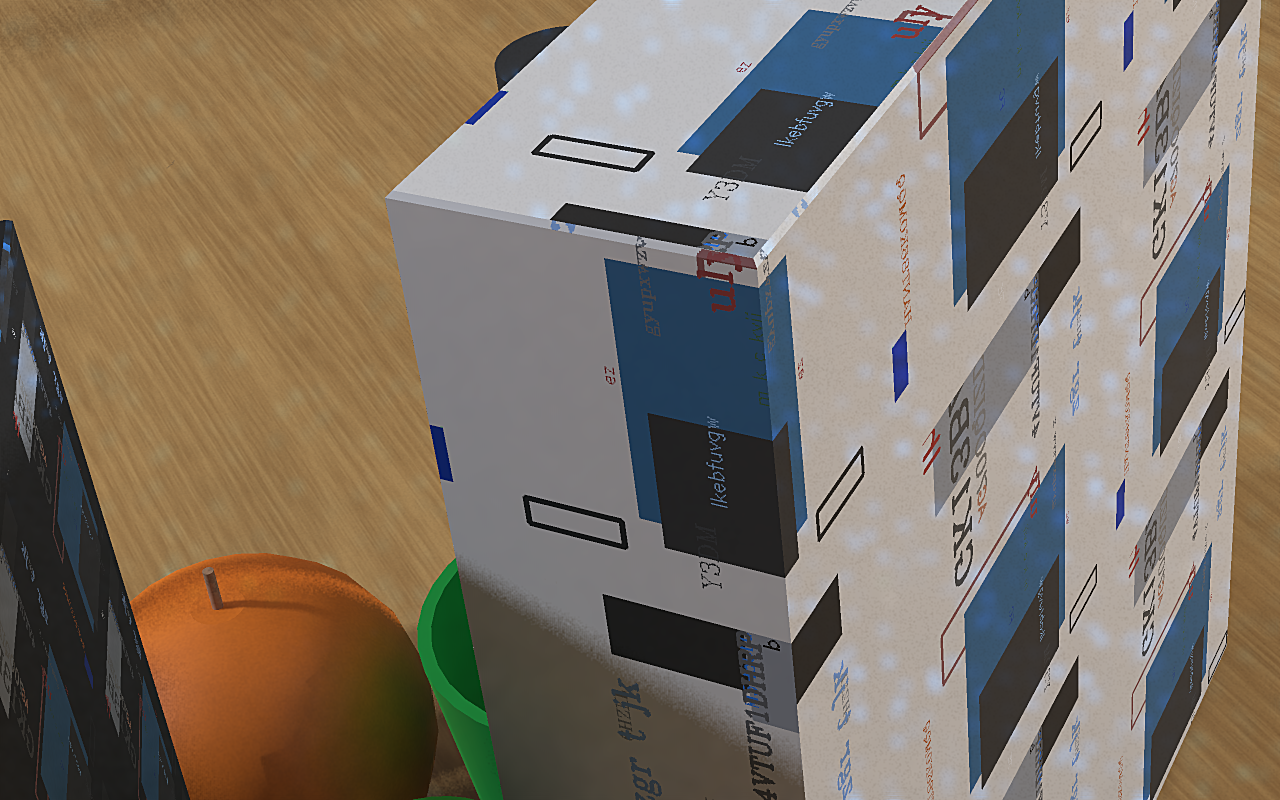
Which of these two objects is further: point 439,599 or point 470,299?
point 439,599

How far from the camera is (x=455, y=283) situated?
0.994ft

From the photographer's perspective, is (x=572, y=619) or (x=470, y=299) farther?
(x=572, y=619)

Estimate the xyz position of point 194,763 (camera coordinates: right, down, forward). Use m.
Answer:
(-0.094, 0.077, 0.495)

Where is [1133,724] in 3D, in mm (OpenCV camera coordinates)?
(106, 70, 505)

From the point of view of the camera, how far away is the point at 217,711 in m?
0.497

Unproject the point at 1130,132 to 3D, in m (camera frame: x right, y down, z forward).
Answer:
(0.086, -0.047, 0.411)

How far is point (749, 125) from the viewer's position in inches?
11.95

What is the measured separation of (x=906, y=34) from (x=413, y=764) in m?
0.255

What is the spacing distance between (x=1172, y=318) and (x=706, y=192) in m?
0.199

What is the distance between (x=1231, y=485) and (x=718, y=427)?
0.284 m

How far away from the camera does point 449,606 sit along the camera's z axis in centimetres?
50.8

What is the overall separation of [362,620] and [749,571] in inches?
9.00

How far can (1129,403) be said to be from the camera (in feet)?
1.468

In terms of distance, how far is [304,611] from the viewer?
51.4 cm

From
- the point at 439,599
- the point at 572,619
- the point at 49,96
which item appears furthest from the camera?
the point at 49,96

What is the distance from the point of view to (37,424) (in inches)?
14.12

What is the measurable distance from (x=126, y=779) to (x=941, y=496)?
0.456 feet

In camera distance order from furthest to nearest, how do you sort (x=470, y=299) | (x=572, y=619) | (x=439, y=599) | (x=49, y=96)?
(x=49, y=96), (x=439, y=599), (x=572, y=619), (x=470, y=299)

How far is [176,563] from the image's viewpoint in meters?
0.654

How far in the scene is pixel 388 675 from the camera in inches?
20.35

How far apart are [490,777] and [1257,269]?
337mm

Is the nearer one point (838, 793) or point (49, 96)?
point (838, 793)
